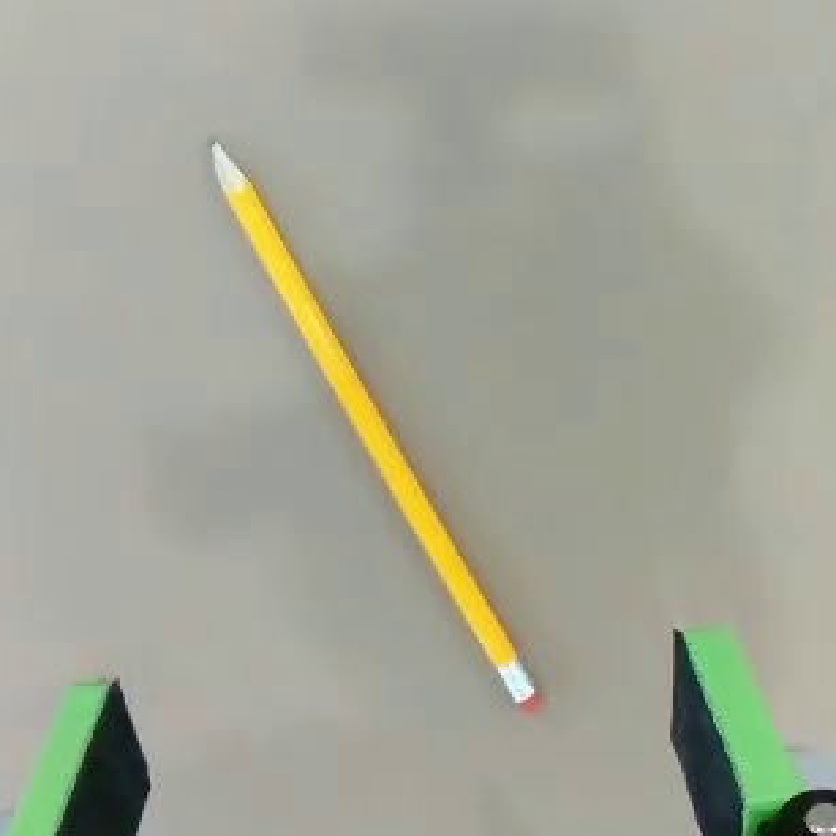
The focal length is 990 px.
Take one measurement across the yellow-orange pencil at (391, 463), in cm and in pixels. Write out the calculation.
Actual size ≈ 18.5 cm
Edges: (212, 146), (530, 708)
Size in the image = √((530 − 212)² + (708 − 146)²) = 646 px
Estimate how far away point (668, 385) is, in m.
0.258
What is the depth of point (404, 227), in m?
0.258
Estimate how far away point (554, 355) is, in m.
0.261
